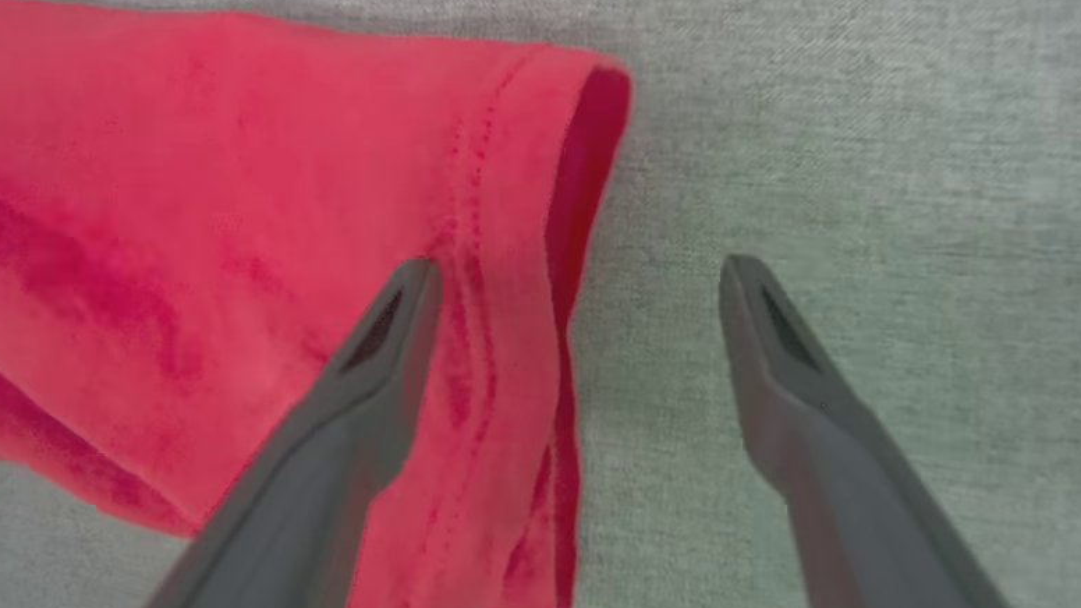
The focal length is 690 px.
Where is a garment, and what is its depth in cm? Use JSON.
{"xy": [53, 216], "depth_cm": 15.3}
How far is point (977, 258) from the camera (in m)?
0.123
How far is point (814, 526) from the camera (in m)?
0.074
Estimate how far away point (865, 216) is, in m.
0.127
